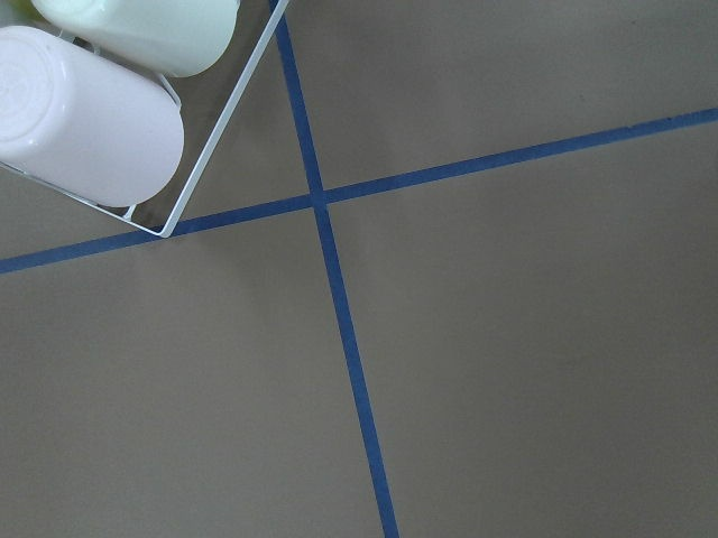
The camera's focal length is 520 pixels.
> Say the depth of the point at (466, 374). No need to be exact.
I'd estimate 37 centimetres.
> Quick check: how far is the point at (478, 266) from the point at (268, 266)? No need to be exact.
Looks like 15 centimetres.
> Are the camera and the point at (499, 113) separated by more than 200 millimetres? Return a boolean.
True
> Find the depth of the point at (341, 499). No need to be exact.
I'd estimate 36 centimetres.
